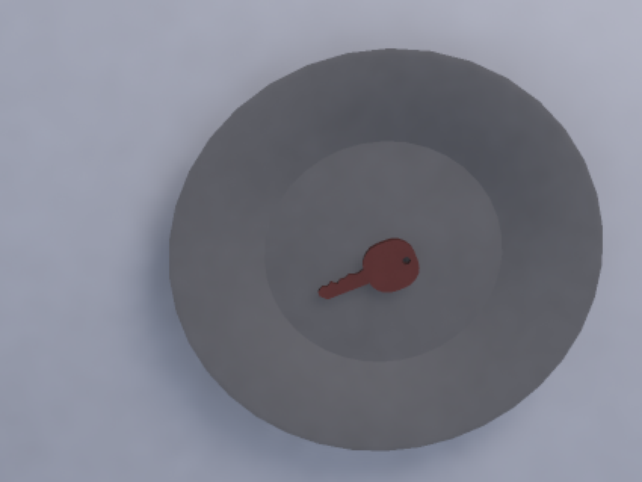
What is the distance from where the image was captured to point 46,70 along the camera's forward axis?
1.161 ft

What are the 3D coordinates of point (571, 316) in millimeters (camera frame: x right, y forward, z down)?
(120, 383, 36)

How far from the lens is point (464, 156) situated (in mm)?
366

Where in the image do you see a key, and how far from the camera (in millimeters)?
(379, 269), 384 millimeters

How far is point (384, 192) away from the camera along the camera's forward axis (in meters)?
0.37

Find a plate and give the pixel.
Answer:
[355, 191]

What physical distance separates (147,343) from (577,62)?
9.63 inches

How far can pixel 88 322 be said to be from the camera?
39.8 cm

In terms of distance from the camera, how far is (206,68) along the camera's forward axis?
1.165 feet

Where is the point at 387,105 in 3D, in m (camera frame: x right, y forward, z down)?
(0.029, 0.352, -0.059)

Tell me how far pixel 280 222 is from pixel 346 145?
0.158 feet

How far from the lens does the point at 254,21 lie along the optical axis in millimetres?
348

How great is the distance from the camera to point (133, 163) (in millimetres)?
370

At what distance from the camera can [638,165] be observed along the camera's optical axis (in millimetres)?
376
